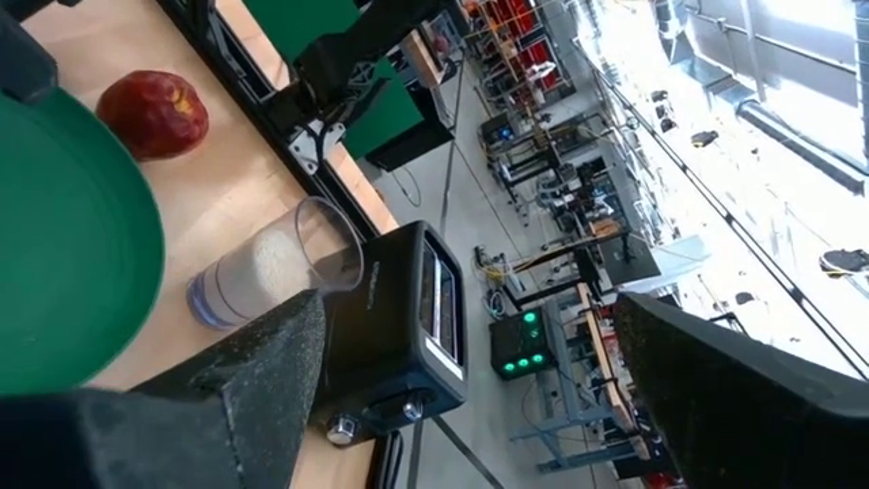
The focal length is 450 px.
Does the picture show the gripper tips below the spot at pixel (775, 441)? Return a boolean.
False
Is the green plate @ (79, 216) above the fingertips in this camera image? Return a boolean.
True
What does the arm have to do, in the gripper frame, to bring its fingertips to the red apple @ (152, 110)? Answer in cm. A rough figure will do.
left 23, up 3, forward 27
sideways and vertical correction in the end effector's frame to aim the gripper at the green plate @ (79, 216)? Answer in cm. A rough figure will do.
left 27, down 4
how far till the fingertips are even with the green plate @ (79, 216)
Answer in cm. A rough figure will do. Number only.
21
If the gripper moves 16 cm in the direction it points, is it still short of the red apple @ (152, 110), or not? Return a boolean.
True
